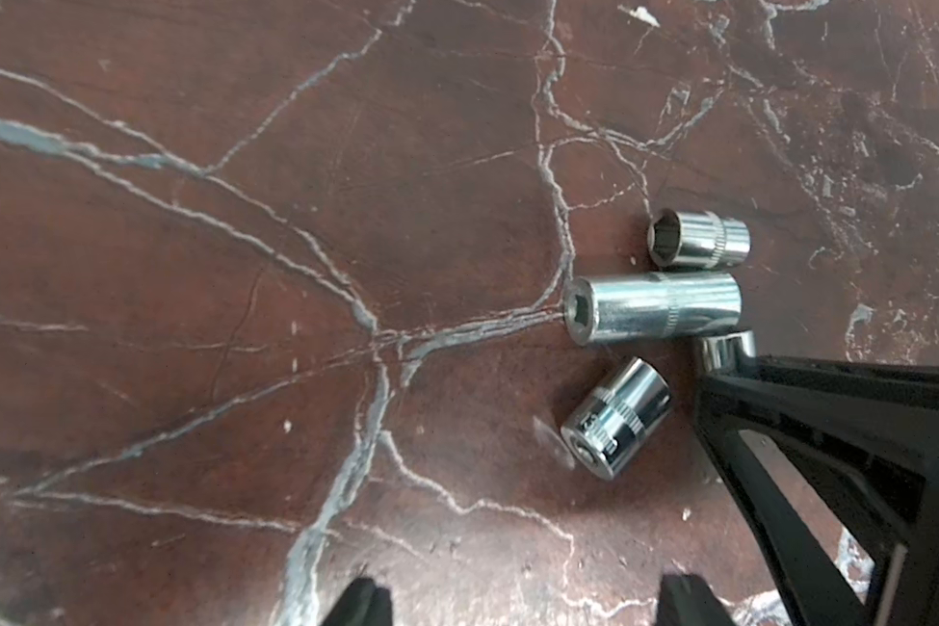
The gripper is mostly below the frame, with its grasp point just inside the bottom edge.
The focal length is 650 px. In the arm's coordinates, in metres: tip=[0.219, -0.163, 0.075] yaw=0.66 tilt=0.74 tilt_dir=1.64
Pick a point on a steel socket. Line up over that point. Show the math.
Steel socket: at (624, 408)
Spot straight below the gripper: (398, 497)
Error right in the picture ≈ 0.052 m
Error up in the picture ≈ 0.018 m
Picture right, in the arm's axes = (cos(yaw), sin(yaw)) = (cos(0.66), sin(0.66)) = (0.790, 0.613)
Picture up, in the arm's axes = (-sin(yaw), cos(yaw)) = (-0.613, 0.790)
Move = error right × picture right + error up × picture up = 0.052 × (0.790, 0.613) + 0.018 × (-0.613, 0.790) = (0.030, 0.046) m
Target = tip + move = (0.219, -0.163) + (0.030, 0.046) = (0.249, -0.117) m
Length of the move = √(0.030² + 0.046²) = 0.055 m
Already lined up (within 0.02 m)? 0.055 ≥ 0.02, so no
